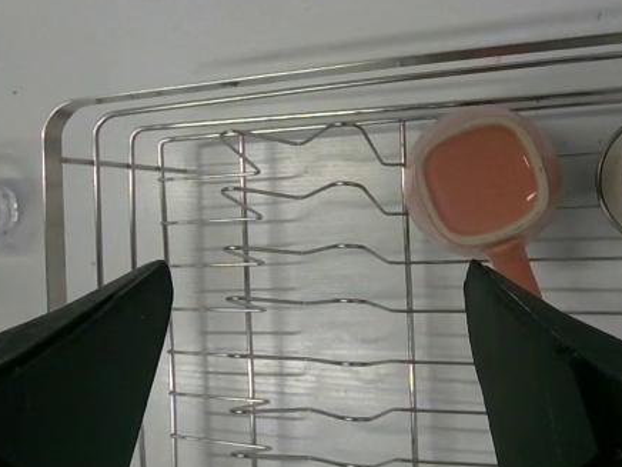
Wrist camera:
how far away is the chrome dish rack near (53, 224) from the camera in this shot
Round it.
Answer: 32 cm
Please report the distance between the lens and the spot at (72, 173). Round it.
Answer: 45 cm
The pink mug near (481, 180) — depth? Round it.
Answer: 22 cm
Depth reading at the spot at (571, 457)? Round it.
Answer: 8 cm
Less than 20 cm from the camera: is that where the spot at (77, 82) is? Return a boolean.
Answer: false
